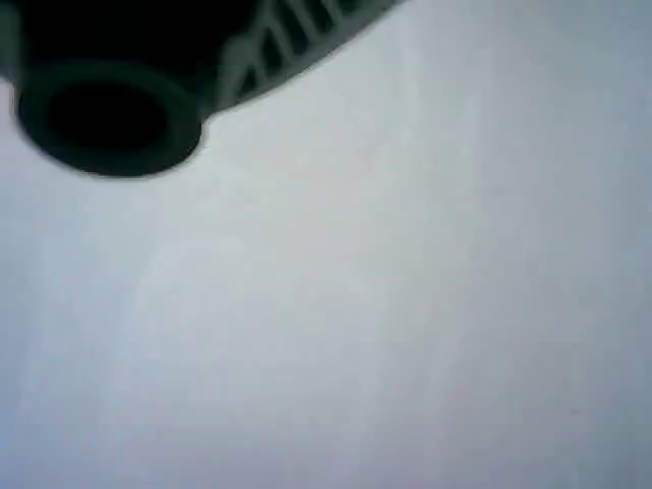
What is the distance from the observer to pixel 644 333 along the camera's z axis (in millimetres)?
250

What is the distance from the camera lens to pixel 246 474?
266 millimetres

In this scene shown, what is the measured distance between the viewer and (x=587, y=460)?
0.265m

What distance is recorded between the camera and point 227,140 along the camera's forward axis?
232mm

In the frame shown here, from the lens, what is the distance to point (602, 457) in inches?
10.40

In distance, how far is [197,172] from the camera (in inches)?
9.24

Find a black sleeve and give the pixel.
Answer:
[108, 118]

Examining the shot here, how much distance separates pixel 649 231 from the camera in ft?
0.787

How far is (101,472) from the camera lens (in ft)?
0.872
